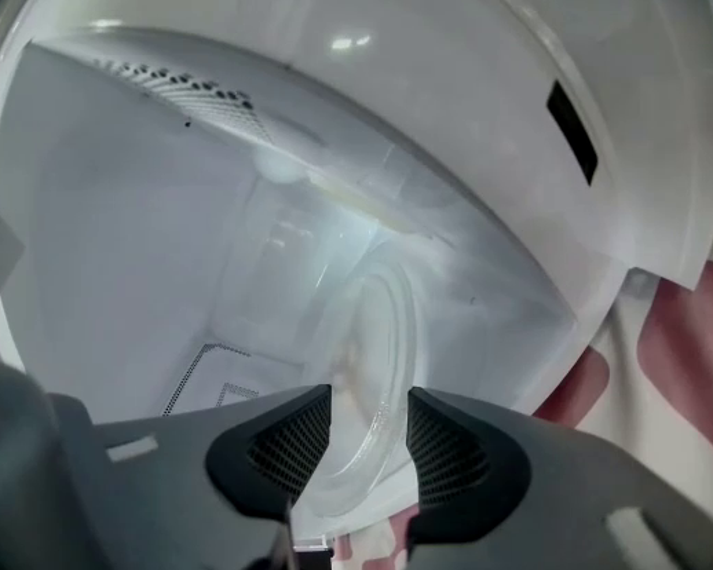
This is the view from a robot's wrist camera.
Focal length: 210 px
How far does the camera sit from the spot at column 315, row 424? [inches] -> ~3.3 in
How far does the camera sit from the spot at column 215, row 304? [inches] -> ~10.6 in
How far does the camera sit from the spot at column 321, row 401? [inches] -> ~3.5 in
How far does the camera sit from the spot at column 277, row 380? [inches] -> ~11.9 in
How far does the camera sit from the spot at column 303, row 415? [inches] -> ~3.0 in
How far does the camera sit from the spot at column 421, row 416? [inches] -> ~3.1 in
